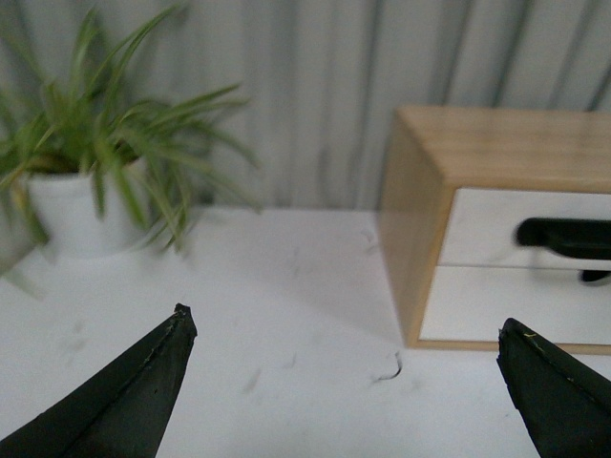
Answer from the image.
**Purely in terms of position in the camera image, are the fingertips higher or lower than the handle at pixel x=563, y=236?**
lower

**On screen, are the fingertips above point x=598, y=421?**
yep

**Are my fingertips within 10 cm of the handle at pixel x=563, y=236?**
nope

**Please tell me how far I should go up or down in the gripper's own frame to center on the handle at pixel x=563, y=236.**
9.4 cm down

